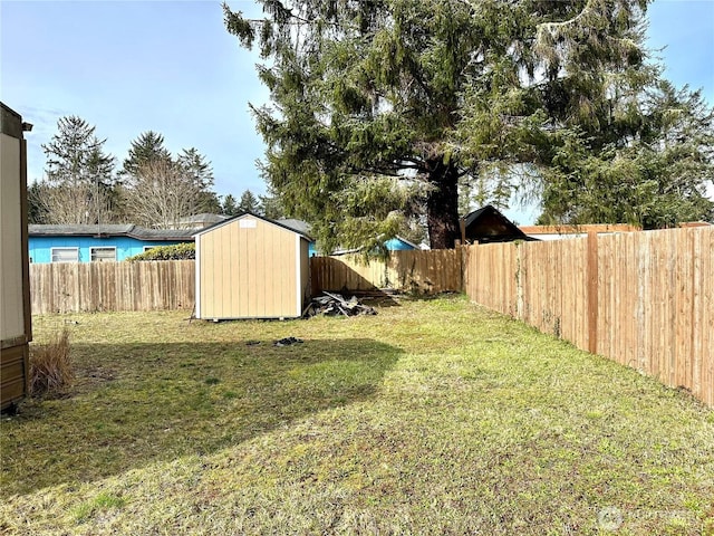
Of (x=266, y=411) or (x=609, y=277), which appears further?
(x=609, y=277)

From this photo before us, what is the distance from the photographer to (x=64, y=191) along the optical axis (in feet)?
90.3

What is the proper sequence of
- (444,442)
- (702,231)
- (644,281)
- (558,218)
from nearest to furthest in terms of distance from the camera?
1. (444,442)
2. (702,231)
3. (644,281)
4. (558,218)

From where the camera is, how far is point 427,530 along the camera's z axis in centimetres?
219

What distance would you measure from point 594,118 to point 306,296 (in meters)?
8.88

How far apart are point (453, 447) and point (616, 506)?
1010mm

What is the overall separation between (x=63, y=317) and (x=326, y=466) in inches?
446

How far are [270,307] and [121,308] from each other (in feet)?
16.8

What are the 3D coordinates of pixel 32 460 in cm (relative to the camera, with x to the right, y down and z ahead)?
(-214, 127, 306)

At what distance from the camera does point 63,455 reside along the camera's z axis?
3.16 meters

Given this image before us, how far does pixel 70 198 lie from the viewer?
27.1m

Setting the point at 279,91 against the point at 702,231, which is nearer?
the point at 702,231

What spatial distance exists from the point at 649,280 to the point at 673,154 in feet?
60.3

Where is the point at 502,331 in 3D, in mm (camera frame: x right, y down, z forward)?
(2454, 1062, 7832)

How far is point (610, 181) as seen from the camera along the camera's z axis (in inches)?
447

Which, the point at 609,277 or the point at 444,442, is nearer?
the point at 444,442

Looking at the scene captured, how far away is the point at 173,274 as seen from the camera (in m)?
12.6

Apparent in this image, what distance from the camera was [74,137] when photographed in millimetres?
36469

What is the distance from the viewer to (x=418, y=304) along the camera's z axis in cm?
1232

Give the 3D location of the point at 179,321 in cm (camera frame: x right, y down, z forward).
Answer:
(-399, 119, 1042)

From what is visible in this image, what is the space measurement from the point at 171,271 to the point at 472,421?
35.7 feet

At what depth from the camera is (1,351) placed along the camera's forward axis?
149 inches

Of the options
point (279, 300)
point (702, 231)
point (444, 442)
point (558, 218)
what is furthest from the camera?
point (558, 218)
